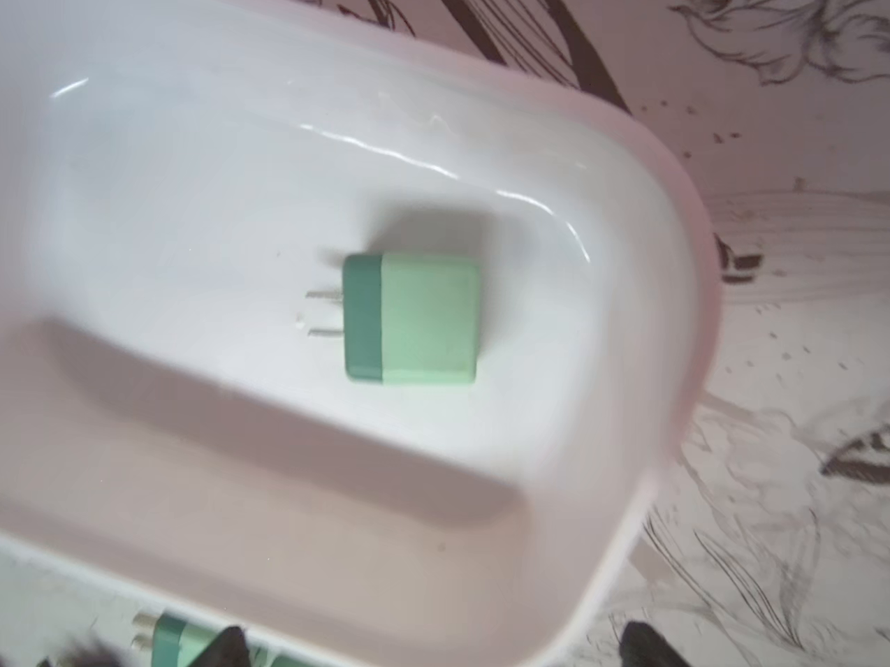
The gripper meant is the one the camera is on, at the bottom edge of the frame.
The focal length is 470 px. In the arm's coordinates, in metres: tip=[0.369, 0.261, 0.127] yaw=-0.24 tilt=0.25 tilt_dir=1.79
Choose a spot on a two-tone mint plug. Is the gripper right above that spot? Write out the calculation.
Two-tone mint plug: pixel (411, 299)
Spot straight below the gripper: (467, 454)
Offset right in the picture: about -0.018 m
Offset up in the picture: about 0.061 m
Picture right, in the arm's axes = (cos(yaw), sin(yaw)) = (cos(-0.24), sin(-0.24)) = (0.971, -0.238)
Picture up, in the arm's axes = (-sin(yaw), cos(yaw)) = (0.238, 0.971)
Move = offset right * picture right + offset up * picture up = -0.018 * (0.971, -0.238) + 0.061 * (0.238, 0.971) = (-0.003, 0.064) m
Goal = tip + move = (0.369, 0.261) + (-0.003, 0.064) = (0.366, 0.325) m
Length of the move = sqrt((-0.003)^2 + 0.064^2) = 0.064 m
Lined up (within 0.02 m)? 0.064 >= 0.02, so no
